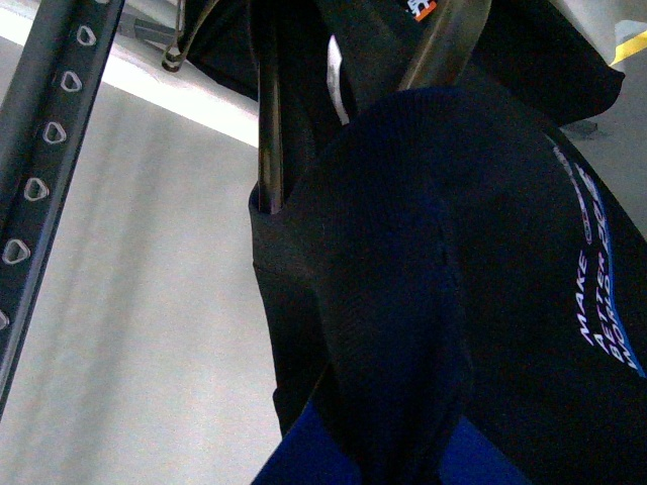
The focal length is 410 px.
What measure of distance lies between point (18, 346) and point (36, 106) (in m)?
0.191

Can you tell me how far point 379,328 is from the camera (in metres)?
0.068

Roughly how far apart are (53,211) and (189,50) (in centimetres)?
37.4

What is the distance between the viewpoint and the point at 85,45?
1.173 ft

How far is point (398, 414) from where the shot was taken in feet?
0.220

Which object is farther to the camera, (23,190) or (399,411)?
(23,190)

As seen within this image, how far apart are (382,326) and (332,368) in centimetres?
1.2

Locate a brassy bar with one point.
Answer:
(445,45)

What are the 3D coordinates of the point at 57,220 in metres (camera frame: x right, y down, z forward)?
(-0.222, -0.023, 0.334)

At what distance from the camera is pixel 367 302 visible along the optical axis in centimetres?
6.9

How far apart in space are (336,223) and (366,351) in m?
0.024

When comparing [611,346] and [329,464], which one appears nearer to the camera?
[329,464]

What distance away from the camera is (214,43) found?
1.901 ft

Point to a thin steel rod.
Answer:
(270, 121)

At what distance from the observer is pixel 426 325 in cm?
6.8

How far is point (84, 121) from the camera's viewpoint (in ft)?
1.174

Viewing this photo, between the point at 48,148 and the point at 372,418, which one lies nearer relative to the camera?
the point at 372,418

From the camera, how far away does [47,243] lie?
325 mm

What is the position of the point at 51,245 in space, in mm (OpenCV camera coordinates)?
(-226, -3, 332)
